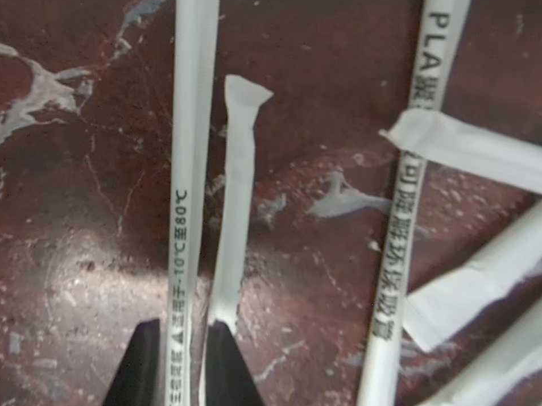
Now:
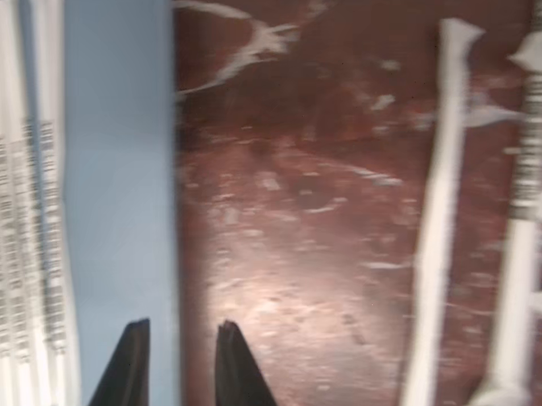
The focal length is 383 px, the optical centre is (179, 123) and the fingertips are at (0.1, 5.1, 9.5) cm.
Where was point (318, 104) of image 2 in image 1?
[128, 187]
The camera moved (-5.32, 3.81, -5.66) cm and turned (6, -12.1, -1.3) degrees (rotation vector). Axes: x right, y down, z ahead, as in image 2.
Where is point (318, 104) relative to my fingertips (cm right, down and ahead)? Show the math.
Same point in image 1: (128, 187)
Lens distortion: small
With the camera's turn undone = (128, 187) rotated by (-6, 12.1, 1.3) degrees = (207, 228)
Parallax in y = 228 - 104 = 124 px
Pixels from centre = 228 - 123 = 105 px
Depth = (focal length × move down - pixels from centre × move ahead) / parallax = (383 × 3.81 - 105 × (-5.66)) / 124 = (1459.23 - (-594.3)) / 124 = 2053.53 / 124 = 16.6 cm
Right of the camera = (x - centre x) × depth / focal length = (318 - 179) × 16.6 / 383 = 6.0 cm
Down from the camera = (y - centre y) × depth / focal length = (104 - 123) × 16.6 / 383 = -0.8 cm
From the fingertips = (right, down, depth) - fingertips = (6.0, -0.8, 16.6) - (0.1, 5.1, 9.5) = (5.9, -5.9, 7.1) cm
Between the fingers? no
